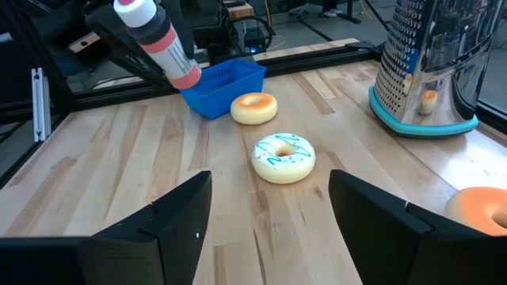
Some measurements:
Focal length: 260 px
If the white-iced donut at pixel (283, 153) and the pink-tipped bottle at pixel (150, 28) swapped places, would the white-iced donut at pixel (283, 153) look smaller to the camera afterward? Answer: no
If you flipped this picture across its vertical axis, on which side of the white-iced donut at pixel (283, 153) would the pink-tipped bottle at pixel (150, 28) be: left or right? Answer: right
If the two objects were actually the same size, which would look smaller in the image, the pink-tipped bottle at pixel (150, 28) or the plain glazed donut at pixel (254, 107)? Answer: the plain glazed donut
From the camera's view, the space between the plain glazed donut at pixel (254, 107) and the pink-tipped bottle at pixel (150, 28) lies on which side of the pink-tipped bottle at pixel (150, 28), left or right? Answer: right
